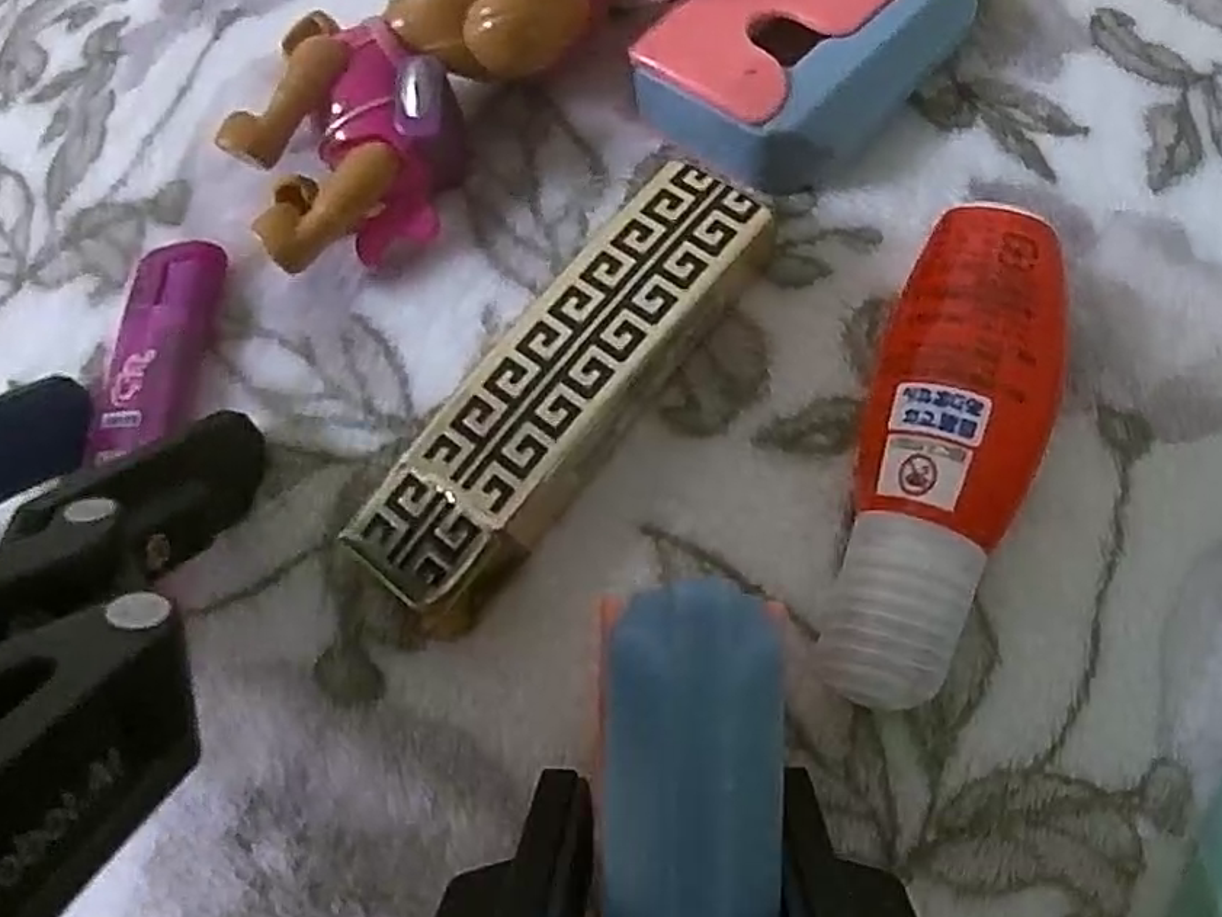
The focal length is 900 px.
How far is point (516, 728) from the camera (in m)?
0.130
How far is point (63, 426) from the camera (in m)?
0.137
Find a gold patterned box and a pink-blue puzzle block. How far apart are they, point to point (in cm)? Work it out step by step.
Gold patterned box: pixel (570, 397), depth ~ 12.4 cm
Pink-blue puzzle block: pixel (818, 19), depth ~ 13.3 cm
Difference in the image plane ~ 8.1 cm
Depth difference = 13.3 - 12.4 = 0.9 cm
Straight-line distance = sqrt(difference in the image plane**2 + depth difference**2) = sqrt(8.1**2 + 0.9**2) = 8.1 cm
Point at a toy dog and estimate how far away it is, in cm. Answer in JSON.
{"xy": [397, 106], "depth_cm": 12.8}
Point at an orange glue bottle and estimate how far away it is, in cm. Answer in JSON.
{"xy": [948, 441], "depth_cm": 11.5}
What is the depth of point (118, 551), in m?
0.091
